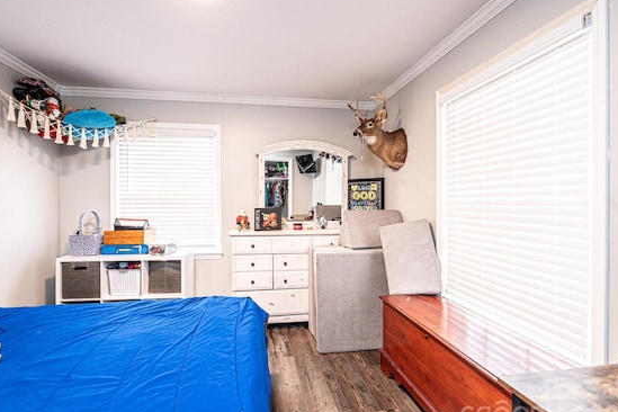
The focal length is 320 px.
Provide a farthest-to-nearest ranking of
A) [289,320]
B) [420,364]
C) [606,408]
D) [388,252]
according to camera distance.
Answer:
[289,320]
[388,252]
[420,364]
[606,408]

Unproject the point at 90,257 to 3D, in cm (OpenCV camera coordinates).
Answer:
(-215, 50, 304)

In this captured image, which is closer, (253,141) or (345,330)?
(345,330)

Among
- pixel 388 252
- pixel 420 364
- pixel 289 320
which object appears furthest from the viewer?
pixel 289 320

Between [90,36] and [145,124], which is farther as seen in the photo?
[145,124]

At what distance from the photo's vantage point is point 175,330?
1638mm

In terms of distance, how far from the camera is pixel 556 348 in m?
1.67

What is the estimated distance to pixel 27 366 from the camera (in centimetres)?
125

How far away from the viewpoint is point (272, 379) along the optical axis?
2409 mm

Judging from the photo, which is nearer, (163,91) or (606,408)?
(606,408)

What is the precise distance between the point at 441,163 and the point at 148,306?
244 centimetres

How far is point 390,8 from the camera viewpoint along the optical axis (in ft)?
6.65

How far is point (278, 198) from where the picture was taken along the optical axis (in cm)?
377

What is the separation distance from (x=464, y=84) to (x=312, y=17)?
46.4 inches

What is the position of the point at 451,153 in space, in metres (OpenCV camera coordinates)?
(1.12, -0.41, 2.52)

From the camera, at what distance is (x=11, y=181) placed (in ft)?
8.75

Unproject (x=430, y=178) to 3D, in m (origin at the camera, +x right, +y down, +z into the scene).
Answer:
(1.06, -0.24, 2.81)

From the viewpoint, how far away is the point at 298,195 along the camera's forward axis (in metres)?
3.81

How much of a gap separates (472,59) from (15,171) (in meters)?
3.84

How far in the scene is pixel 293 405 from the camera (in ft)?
6.90

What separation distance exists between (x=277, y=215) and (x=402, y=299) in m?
1.66

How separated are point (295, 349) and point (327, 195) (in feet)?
5.81

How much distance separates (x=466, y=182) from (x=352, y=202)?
1624 mm
